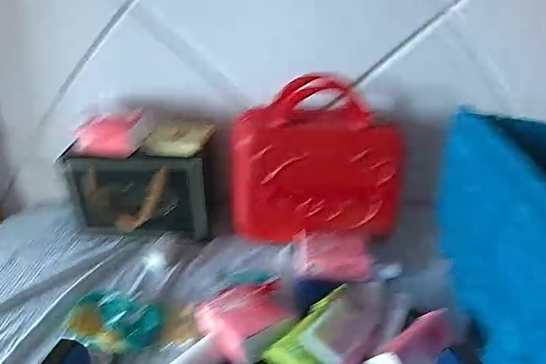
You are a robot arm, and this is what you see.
If the teal trinket were set centered on the red case located at (x=314, y=179), would some of the red case located at (x=314, y=179) still show around it when seen from above? Answer in JSON.
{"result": "yes"}
If the dark box located at (x=138, y=190) is the target, which direction of camera turn would worsen the aim, left or right? Answer in JSON.
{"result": "right"}
On a centred gripper, which side is a bumper pad against the teal trinket least needed, left or right? Answer in JSON.
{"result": "right"}
